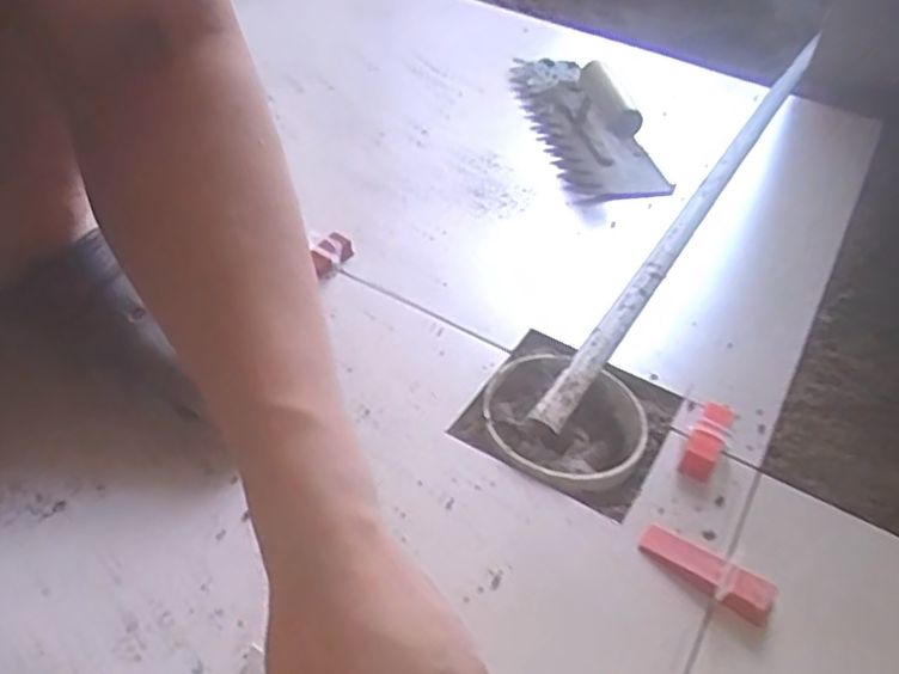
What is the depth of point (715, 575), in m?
0.400
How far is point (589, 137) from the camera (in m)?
0.720
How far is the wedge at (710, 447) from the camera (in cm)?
48.8
